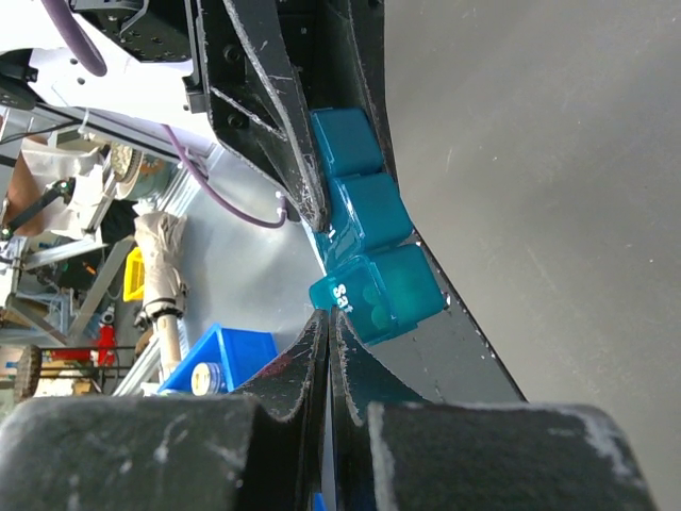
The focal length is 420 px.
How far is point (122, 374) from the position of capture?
10.222ft

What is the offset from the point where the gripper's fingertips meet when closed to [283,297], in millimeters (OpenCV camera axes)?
(-74, 32, 419)

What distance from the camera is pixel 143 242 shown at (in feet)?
2.631

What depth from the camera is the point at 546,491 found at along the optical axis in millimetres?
29

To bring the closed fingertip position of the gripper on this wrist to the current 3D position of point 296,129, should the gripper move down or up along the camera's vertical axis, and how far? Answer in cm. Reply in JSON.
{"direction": "up", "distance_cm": 6.6}

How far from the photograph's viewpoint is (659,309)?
10.87 inches

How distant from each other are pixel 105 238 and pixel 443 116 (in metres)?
1.458

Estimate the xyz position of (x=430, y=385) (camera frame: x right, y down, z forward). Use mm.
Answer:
(83, 117, 382)

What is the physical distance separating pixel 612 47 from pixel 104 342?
3.940m

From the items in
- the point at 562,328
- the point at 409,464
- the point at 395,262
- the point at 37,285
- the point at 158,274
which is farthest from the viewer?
the point at 37,285

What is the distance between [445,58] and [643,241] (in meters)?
0.278

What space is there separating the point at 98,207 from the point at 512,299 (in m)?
1.324

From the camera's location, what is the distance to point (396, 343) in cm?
41.9

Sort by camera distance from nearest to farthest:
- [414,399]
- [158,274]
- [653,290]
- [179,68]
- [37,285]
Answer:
[414,399]
[653,290]
[179,68]
[158,274]
[37,285]

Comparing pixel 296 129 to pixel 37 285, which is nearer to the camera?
pixel 296 129

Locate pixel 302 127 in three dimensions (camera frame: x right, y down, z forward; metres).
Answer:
(-0.013, -0.047, 0.148)

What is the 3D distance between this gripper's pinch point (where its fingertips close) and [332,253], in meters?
0.025

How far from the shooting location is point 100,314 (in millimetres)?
3579

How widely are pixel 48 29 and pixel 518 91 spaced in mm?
385

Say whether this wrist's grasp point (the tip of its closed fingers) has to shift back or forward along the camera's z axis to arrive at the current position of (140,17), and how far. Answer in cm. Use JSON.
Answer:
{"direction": "forward", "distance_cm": 9.6}

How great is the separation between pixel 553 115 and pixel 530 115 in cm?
2.1

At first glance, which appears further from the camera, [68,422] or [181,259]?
[181,259]

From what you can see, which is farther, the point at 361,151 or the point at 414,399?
the point at 361,151

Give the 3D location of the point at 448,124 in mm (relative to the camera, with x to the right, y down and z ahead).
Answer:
(112, -139, 429)

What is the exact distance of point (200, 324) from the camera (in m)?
0.722

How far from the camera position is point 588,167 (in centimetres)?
32.4

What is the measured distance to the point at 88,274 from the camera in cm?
331.7
